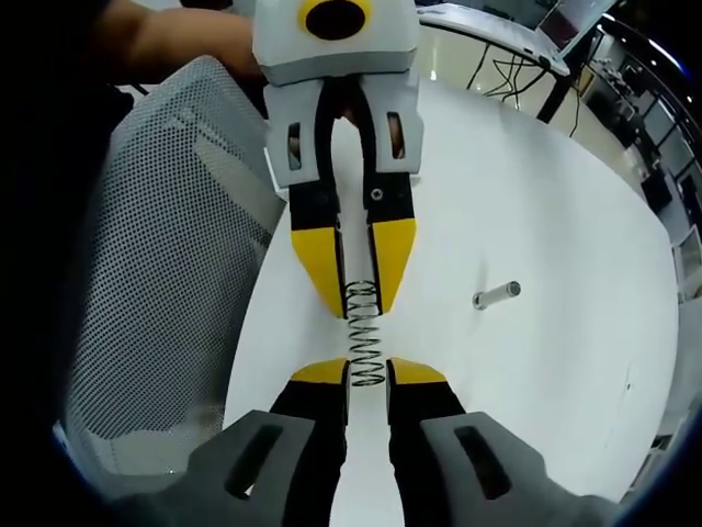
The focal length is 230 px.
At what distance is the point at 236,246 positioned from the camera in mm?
210

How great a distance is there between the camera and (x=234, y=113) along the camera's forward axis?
0.154m

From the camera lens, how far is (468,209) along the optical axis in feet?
0.731

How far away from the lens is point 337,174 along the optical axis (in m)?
0.240

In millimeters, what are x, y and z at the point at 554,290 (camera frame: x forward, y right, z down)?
(190, 217, 33)

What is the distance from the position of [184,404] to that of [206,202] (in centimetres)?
19.8

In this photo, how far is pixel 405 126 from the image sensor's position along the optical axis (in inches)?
3.92

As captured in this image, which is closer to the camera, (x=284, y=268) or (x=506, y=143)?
(x=284, y=268)

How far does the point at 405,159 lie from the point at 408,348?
0.145m

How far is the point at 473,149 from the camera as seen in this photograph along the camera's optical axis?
10.00 inches

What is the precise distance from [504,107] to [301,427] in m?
0.504

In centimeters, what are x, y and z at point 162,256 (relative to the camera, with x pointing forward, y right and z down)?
(13.4, -15.5, -0.3)

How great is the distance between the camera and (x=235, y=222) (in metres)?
0.203

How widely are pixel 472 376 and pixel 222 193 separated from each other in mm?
277

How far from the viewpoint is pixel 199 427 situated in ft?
0.500

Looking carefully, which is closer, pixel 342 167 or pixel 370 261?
pixel 370 261

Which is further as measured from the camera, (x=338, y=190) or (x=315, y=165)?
(x=338, y=190)
